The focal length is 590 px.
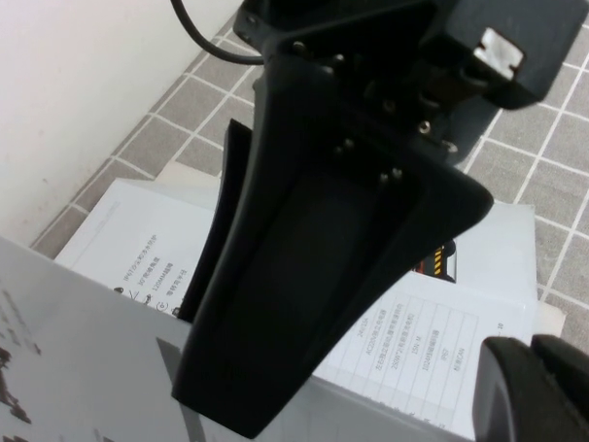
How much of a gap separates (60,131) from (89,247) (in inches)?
3.71

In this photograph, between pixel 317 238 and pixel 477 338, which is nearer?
pixel 317 238

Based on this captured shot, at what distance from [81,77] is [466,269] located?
318mm

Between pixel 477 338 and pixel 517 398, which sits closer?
pixel 517 398

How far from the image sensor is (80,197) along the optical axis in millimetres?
494

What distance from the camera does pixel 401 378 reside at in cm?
38.5

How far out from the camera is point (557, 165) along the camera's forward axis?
467 mm

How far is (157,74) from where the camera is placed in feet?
1.705

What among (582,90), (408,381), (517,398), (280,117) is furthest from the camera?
(582,90)

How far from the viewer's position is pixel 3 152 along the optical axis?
40.9 centimetres

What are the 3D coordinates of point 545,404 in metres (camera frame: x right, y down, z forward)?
(0.036, 0.026, 0.084)

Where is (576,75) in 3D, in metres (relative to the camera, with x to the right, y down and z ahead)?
(0.243, -0.125, 0.513)

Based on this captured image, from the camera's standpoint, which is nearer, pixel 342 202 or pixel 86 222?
pixel 342 202

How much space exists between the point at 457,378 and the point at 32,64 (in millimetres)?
352

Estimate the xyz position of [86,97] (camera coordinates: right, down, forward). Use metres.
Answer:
(-0.161, -0.095, 0.458)

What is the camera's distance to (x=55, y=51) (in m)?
0.417

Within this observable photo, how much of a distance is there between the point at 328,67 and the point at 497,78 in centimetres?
3.6

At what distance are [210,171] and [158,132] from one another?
6.6 cm

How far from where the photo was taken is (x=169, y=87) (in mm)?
549

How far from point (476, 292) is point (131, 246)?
27.4 cm

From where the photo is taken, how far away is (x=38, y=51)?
405mm

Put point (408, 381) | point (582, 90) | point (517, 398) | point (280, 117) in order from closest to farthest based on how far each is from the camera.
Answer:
point (517, 398) → point (280, 117) → point (408, 381) → point (582, 90)

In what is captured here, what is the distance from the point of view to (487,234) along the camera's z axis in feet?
1.432
